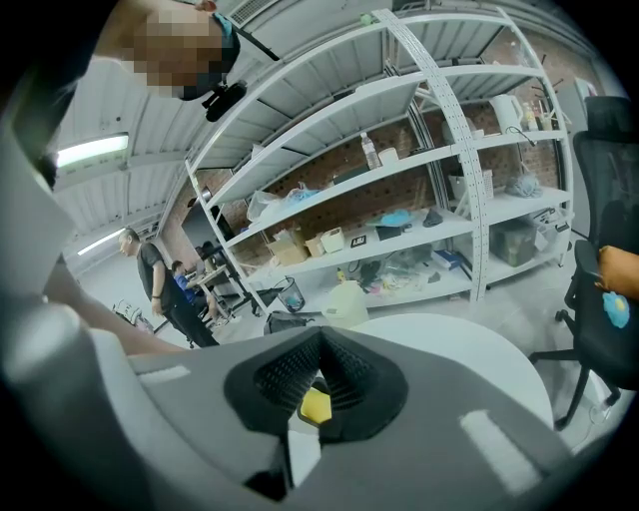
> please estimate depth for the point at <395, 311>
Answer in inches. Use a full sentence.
The photo places the point at <395, 311> at a depth of 41.2 in.
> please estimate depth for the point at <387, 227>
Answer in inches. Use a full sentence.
The photo places the point at <387, 227> at a depth of 34.7 in.
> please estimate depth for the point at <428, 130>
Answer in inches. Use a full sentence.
The photo places the point at <428, 130> at a depth of 33.0 in.
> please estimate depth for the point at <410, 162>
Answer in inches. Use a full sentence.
The photo places the point at <410, 162> at a depth of 23.8 in.
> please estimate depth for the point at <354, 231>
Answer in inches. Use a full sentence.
The photo places the point at <354, 231> at a depth of 50.2 in.
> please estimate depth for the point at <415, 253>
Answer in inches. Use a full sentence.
The photo places the point at <415, 253> at a depth of 45.5 in.
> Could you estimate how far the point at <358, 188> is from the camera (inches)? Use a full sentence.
Seen from the camera, the point at <358, 188> lies at a depth of 51.5 in.
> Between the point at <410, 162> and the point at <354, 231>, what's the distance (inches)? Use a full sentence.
The distance of the point at <410, 162> from the point at <354, 231> is about 28.7 in.
